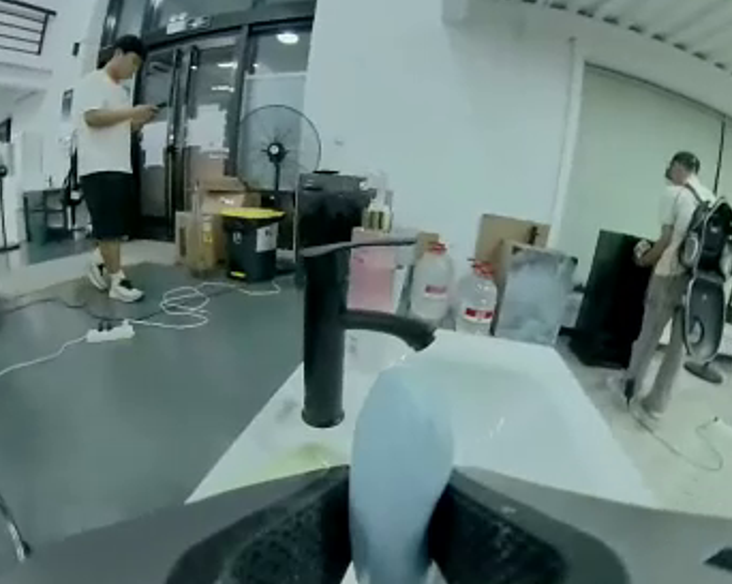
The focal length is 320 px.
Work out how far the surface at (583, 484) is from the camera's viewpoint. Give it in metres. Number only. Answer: 0.25
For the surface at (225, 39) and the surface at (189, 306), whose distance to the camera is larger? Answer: surface at (225, 39)
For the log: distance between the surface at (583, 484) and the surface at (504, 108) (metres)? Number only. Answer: 3.04
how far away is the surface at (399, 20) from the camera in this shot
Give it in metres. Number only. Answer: 2.43
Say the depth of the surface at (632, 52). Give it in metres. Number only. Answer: 2.01
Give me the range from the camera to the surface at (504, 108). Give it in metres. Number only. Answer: 2.48
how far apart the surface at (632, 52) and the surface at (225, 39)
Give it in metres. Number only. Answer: 4.28
